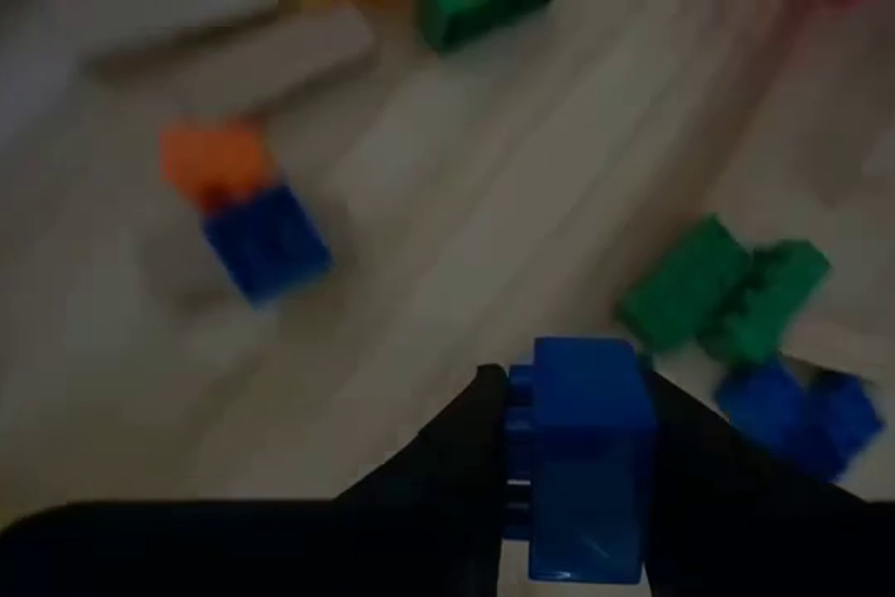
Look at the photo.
Q: In three-dimensional space, how far apart are the small blue block seen at (x=264, y=239) and the plain wooden block seen at (x=315, y=42) in centimeters? Reply in plain English.
A: About 8.8 cm apart.
Q: Is the small blue block seen at (x=264, y=239) more than 5 cm in width?
A: Nope.
Q: please estimate depth for the small blue brick seen at (x=761, y=400)
I need it in centimeters. Reply in plain English.
A: Somewhere near 24.8 cm.
Q: Looking at this photo, what's the depth of the small blue block seen at (x=264, y=239) in centimeters? Reply in plain English.
A: Close to 18.3 cm.
